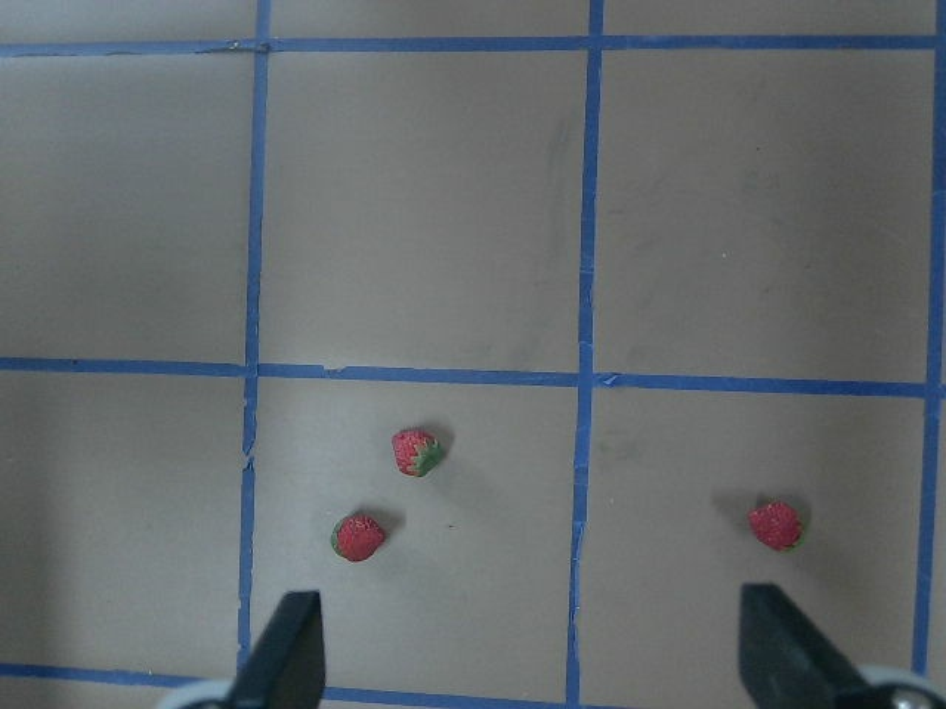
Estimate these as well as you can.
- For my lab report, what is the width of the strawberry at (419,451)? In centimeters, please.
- The strawberry at (419,451) measures 3.4 centimetres across.
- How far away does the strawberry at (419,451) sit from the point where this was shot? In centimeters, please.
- Along the camera's viewing axis, the strawberry at (419,451) is 46.8 centimetres out.
